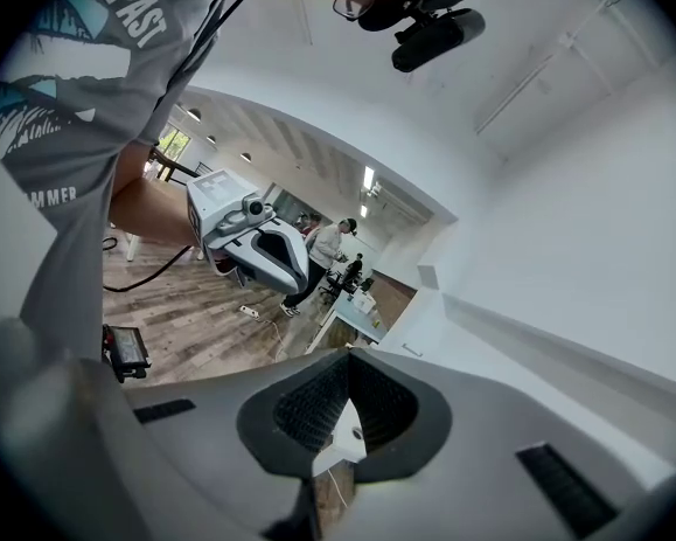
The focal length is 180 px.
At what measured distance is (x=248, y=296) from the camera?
244.0 cm

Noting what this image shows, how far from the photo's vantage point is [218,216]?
0.651 ft

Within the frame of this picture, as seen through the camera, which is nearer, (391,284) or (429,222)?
(429,222)

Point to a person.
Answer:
[322,252]

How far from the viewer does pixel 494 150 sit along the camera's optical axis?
1208 millimetres

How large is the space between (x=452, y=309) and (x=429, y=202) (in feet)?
3.138

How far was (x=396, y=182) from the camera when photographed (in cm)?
150.1

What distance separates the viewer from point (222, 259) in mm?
216

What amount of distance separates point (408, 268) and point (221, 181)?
2.796 meters

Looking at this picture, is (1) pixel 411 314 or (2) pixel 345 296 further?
(2) pixel 345 296

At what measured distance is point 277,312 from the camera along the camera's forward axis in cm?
256.8

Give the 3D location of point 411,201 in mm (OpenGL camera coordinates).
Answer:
(1410, 1333, -3110)

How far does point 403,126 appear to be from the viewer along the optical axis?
1.307m

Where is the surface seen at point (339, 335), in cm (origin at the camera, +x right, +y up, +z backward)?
(1.4, -116.9, -305.9)

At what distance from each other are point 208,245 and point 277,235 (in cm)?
8.8

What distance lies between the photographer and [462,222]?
1.267 metres

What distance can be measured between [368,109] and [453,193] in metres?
1.143

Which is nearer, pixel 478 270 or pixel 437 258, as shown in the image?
pixel 478 270
